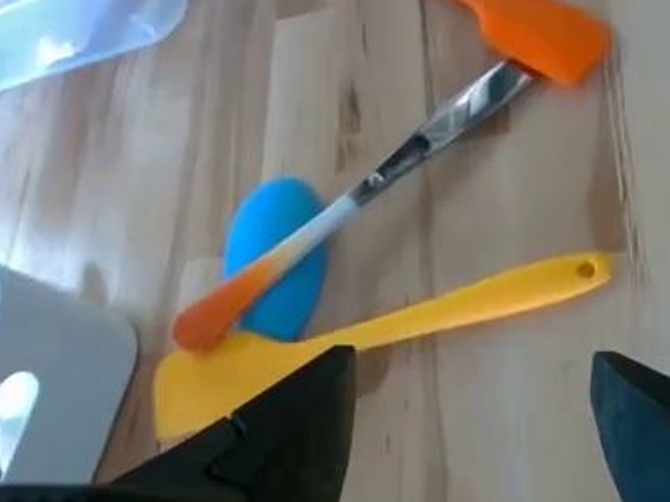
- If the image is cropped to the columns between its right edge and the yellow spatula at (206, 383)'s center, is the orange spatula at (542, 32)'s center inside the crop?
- Yes.
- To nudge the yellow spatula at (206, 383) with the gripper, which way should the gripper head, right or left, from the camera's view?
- Left.
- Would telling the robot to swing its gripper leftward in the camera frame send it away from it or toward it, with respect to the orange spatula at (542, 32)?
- Away from it.
